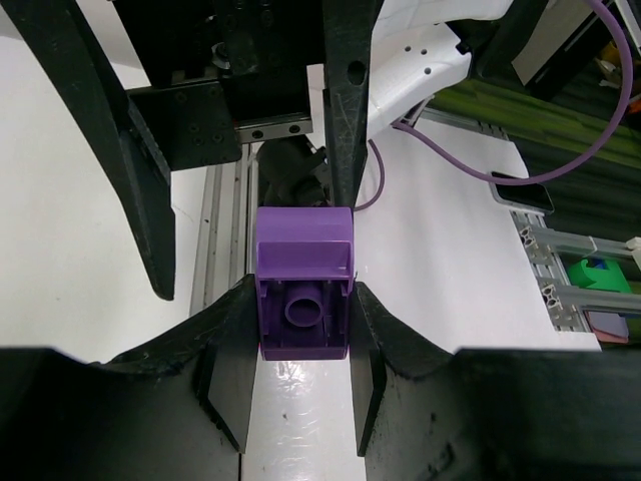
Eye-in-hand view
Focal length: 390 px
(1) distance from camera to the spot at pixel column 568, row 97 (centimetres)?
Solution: 339.5 cm
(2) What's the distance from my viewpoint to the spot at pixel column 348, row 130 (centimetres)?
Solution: 15.6 cm
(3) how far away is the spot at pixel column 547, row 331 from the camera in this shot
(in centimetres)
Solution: 63.5 cm
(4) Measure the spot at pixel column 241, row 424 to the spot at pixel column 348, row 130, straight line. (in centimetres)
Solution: 11.1 cm
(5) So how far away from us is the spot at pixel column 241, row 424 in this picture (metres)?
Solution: 0.109 m
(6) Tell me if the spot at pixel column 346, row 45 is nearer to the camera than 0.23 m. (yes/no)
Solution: yes
